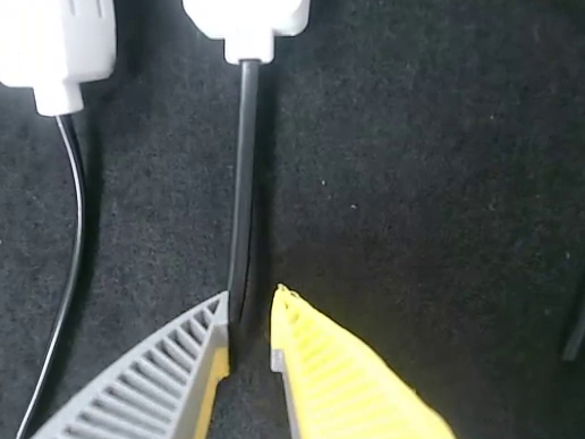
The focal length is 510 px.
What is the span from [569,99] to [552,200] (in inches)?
0.98

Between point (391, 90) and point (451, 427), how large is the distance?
8.9 cm

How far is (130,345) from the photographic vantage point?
0.477 feet

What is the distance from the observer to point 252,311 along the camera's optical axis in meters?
0.141

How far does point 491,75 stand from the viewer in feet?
0.434

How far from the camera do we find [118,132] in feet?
0.471

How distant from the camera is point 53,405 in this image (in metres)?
0.150

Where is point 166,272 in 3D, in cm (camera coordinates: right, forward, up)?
(-3.6, 14.3, -1.5)

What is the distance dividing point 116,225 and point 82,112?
33 millimetres

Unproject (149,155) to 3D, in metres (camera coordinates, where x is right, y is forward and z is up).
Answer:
(-0.040, 0.143, 0.018)

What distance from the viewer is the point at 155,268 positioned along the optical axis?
0.144 metres

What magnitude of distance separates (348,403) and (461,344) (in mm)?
54

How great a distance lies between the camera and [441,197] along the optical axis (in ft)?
0.440

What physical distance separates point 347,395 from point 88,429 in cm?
4.5

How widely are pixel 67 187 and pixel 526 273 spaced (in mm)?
127

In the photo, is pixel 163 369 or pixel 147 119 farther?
pixel 147 119

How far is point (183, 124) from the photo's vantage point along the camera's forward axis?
0.141 m

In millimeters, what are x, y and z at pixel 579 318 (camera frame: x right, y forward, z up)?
(72, 131, -25)

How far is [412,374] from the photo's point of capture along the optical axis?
136 mm

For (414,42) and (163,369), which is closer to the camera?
(163,369)
